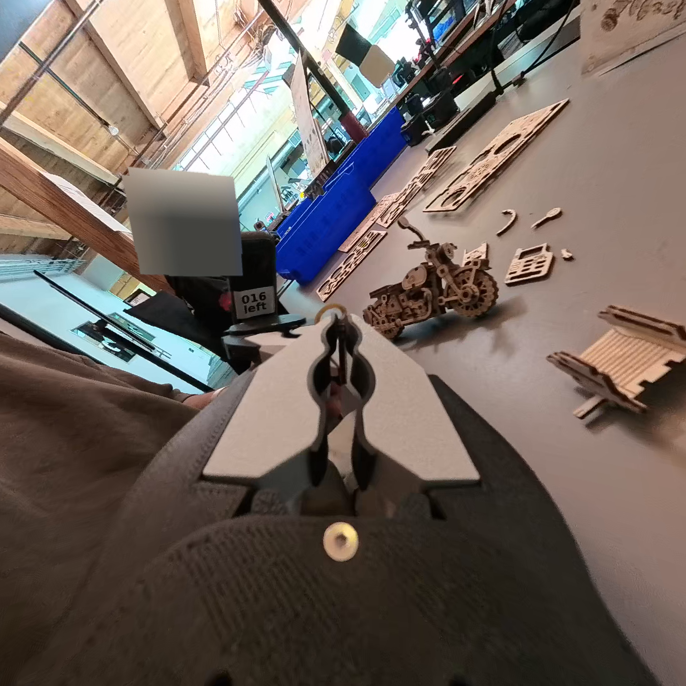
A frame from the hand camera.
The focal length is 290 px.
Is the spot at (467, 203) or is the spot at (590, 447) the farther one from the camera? the spot at (467, 203)
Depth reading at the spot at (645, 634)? 3.4 inches
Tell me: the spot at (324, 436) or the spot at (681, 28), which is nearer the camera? the spot at (324, 436)
